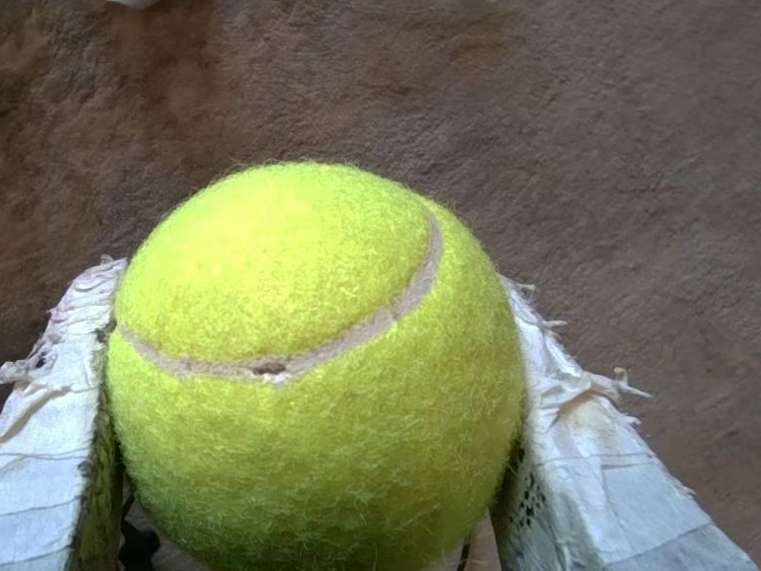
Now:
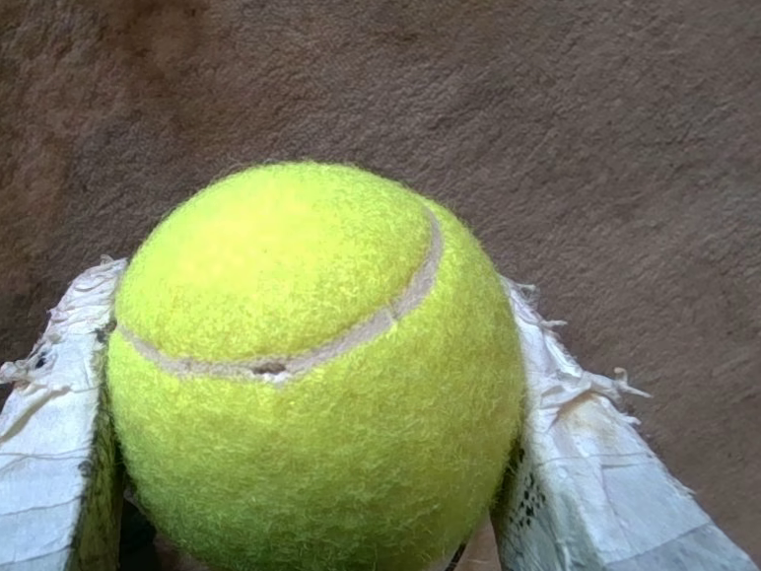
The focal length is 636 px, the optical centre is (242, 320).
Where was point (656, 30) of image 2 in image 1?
[626, 88]
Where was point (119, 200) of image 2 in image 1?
[133, 233]
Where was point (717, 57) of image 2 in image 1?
[683, 114]
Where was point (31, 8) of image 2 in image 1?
[59, 58]
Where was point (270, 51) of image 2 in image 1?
[276, 101]
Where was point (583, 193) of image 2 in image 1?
[565, 235]
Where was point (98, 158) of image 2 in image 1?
[114, 194]
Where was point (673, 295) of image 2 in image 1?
[654, 332]
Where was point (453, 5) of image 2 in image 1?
[443, 63]
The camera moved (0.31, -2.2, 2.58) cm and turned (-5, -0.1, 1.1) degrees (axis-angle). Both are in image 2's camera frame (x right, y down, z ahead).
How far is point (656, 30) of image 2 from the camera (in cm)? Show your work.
In image 1: (626, 88)
Lens distortion: small
Corrected for the turn = (626, 88) rotated by (5, 0.1, -1.1) degrees = (637, 15)
Disparity in x = 637 − 656 = -19 px
Pixels from centre = 637 − 242 = 395 px
Depth = (focal length × move right − pixels from centre × move ahead) ÷ disparity = (636 × 0.31 − 395 × 2.58) ÷ (-19) = (197.16 − 1019.1) ÷ (-19) = -821.94 ÷ (-19) = 43.3 cm
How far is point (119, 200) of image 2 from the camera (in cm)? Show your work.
In image 1: (133, 233)
Lens distortion: small
Corrected for the turn = (133, 233) rotated by (5, 0.1, -1.1) degrees = (130, 178)
Disparity in y = 178 − 200 = -22 px
Pixels from centre = 178 − 320 = -142 px
Depth = (focal length × move down − pixels from centre × move ahead) ÷ disparity = (636 × (-2.2) − (-142) × 2.58) ÷ (-22) = (-1399.2 − (-366.36)) ÷ (-22) = -1032.84 ÷ (-22) = 46.9 cm
